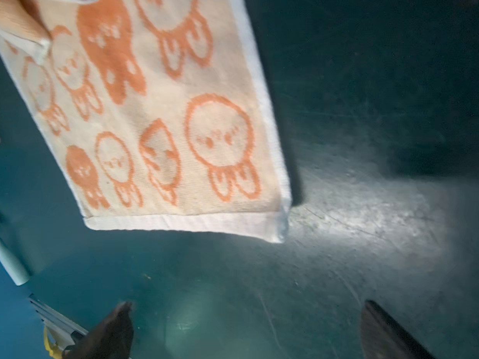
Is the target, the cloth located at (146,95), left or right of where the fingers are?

left

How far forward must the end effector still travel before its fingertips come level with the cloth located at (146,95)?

0.110 m

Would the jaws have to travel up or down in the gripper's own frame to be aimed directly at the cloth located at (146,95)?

up

